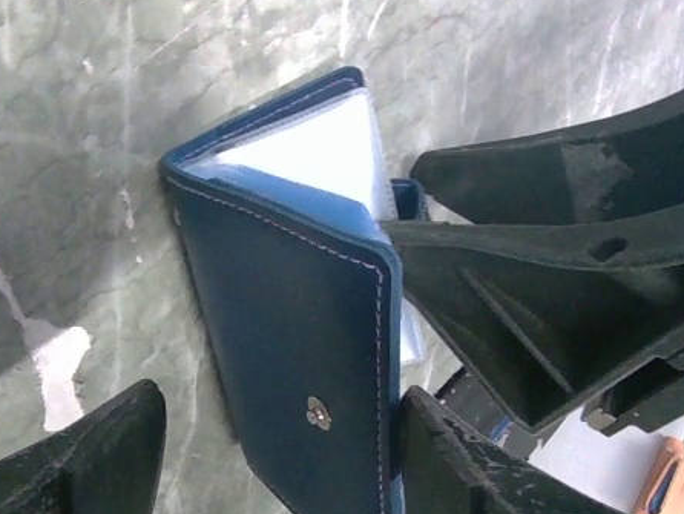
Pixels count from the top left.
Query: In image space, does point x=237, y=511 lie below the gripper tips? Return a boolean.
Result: true
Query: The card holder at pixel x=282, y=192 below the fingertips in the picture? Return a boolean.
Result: false
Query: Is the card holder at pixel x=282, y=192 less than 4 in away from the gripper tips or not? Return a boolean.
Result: true
